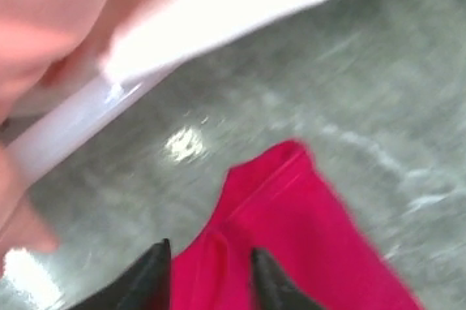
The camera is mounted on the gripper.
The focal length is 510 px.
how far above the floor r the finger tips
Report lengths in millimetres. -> 120
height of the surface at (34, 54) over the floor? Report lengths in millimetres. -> 126
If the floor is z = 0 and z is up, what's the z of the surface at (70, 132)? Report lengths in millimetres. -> 109
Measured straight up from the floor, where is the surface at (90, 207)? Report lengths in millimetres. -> 0
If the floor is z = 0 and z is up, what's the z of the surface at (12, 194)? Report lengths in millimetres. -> 125
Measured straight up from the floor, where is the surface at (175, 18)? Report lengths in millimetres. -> 116
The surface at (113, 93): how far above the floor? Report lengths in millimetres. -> 109
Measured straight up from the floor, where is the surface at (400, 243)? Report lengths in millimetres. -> 0
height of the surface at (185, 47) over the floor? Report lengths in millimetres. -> 117
